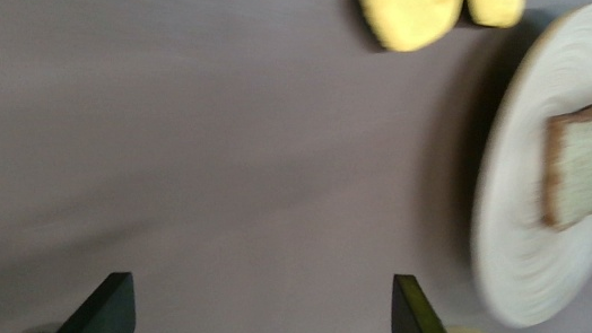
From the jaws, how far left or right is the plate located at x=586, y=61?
Right by 274 mm.
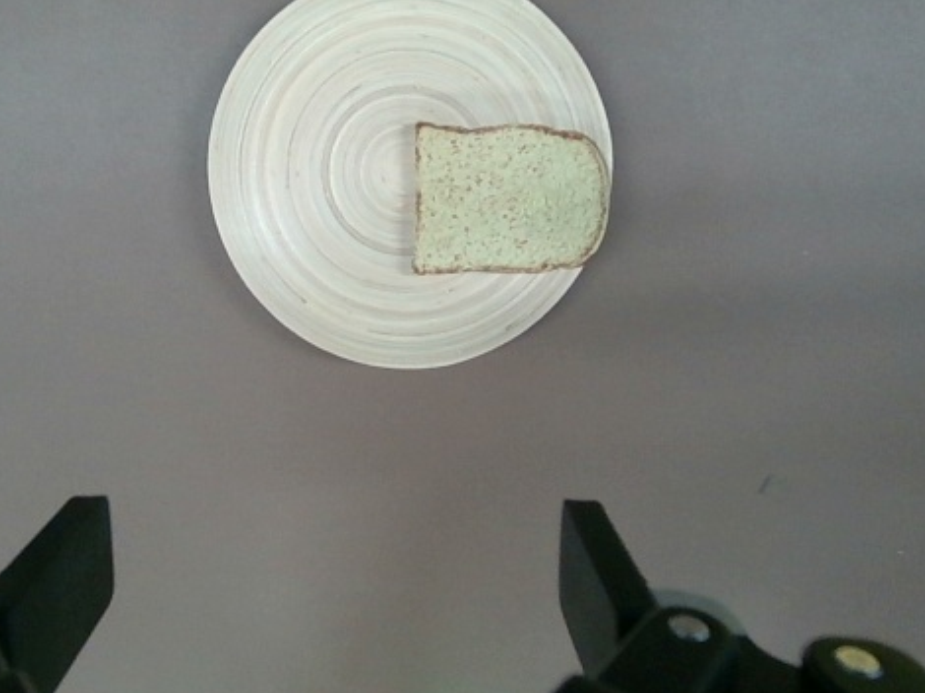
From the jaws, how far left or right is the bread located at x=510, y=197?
Right by 104 mm.
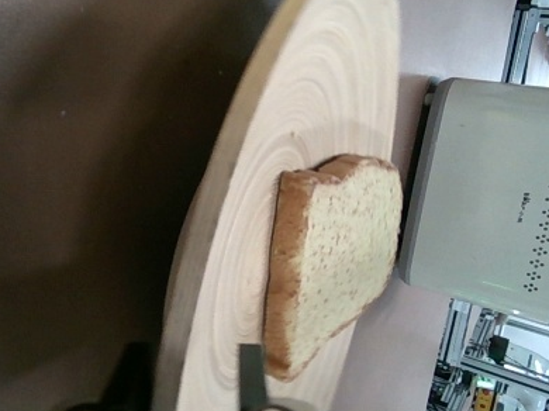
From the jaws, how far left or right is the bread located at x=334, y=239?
Right by 61 mm.
